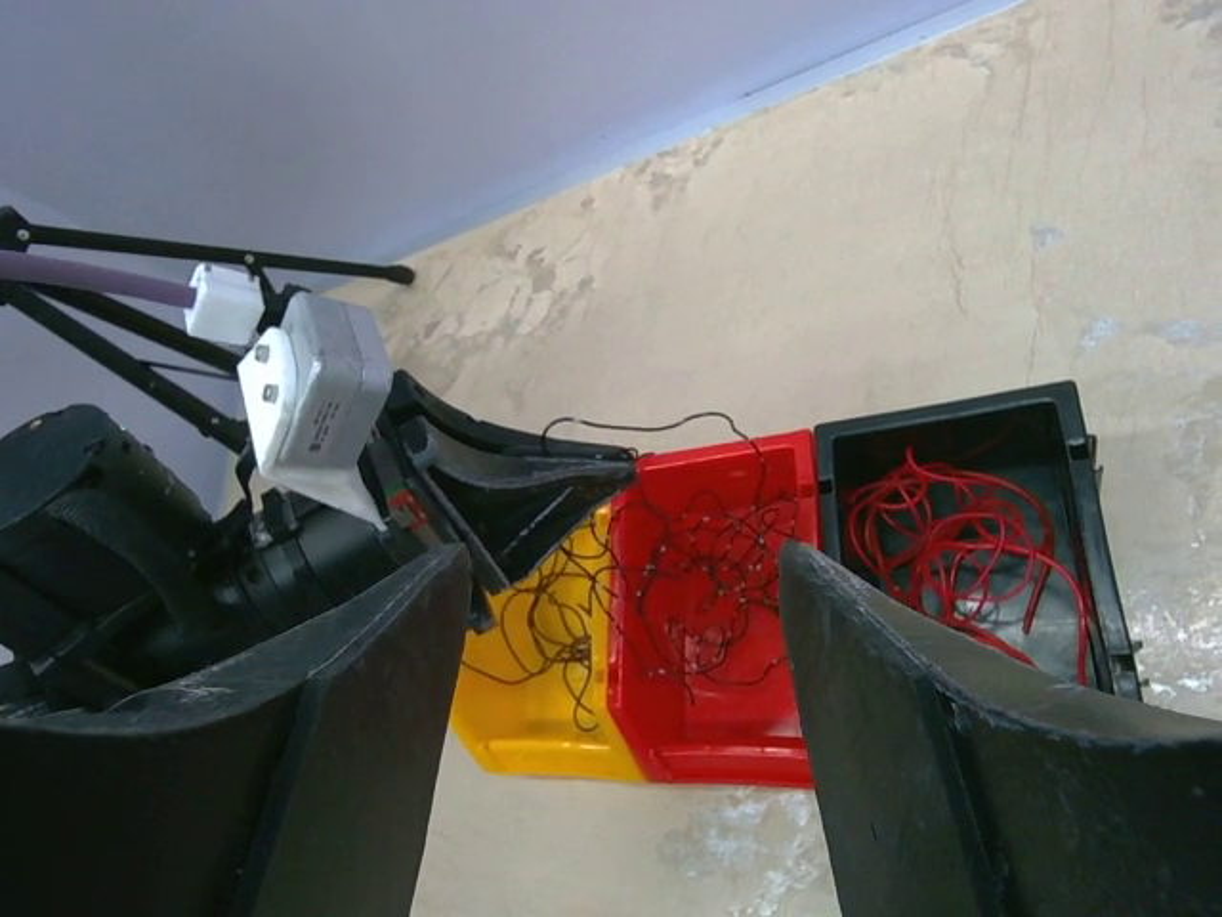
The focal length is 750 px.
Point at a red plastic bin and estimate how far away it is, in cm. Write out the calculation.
Position in the image: (697, 725)
Edge pixels: (709, 782), (716, 446)
Apparent size = sqrt((716 - 709)^2 + (782 - 446)^2) = 336 px
True size ≈ 18.3 cm
Depth = focal length * true size / apparent size = 750 * 18.3 / 336 = 40.8 cm
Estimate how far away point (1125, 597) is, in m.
0.364
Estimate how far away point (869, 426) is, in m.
0.372
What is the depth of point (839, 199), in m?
0.513
